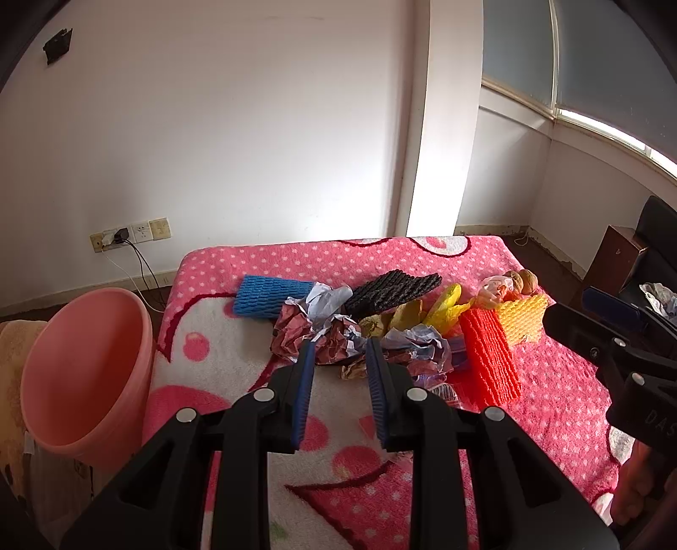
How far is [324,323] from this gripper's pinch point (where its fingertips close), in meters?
0.09

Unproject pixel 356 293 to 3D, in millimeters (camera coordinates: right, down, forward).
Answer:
(17, 16, 270)

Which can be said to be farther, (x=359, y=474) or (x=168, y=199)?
(x=168, y=199)

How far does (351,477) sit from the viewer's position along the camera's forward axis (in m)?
0.14

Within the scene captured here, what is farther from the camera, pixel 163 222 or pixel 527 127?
pixel 527 127

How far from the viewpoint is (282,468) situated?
5.74 inches

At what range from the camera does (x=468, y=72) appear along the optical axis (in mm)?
684

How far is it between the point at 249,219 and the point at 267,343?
0.84 metres

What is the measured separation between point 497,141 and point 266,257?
58.11 inches

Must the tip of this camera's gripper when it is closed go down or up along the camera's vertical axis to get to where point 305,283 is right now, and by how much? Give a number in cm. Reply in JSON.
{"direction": "up", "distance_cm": 3.0}

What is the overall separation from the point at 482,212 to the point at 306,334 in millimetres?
1578

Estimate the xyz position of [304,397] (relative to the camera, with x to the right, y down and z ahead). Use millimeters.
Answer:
(-13, 43, 87)

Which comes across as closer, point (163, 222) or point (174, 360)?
point (174, 360)

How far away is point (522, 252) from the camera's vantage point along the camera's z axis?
1428 mm

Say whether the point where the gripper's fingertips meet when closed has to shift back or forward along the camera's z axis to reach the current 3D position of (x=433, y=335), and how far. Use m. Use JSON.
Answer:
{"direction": "forward", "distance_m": 0.069}

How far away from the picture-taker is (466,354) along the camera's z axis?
0.19 metres

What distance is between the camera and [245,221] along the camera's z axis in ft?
3.19

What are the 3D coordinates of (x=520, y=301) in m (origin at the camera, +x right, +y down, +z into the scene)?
(0.191, 0.025, 0.228)

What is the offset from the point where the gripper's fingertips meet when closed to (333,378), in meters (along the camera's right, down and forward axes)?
(-0.005, 0.051, 0.082)

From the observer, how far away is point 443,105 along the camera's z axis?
76.5 cm

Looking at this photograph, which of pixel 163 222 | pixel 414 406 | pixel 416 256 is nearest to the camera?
pixel 414 406

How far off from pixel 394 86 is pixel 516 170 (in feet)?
3.45

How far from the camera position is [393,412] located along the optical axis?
2.88 inches

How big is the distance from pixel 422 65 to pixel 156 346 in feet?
3.57

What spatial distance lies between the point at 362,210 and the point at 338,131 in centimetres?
35.9

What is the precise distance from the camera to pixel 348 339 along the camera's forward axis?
21.1 cm

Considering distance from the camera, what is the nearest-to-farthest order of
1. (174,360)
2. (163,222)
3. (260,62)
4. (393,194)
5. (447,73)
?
(174,360) → (260,62) → (447,73) → (163,222) → (393,194)
